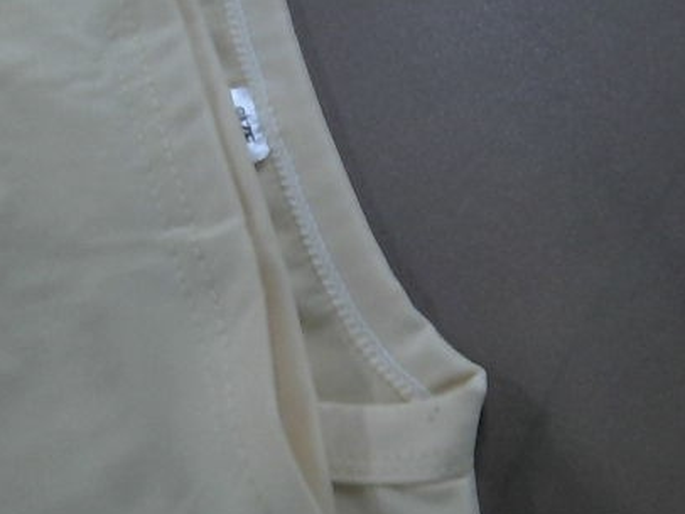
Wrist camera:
The range from the camera to the point at 601,398 is 0.169 m.
Measured from the camera, the closer of the point at 464,430 and the point at 463,24 is the point at 464,430.
The point at 228,260 lies at roughly 0.183 m from the camera.
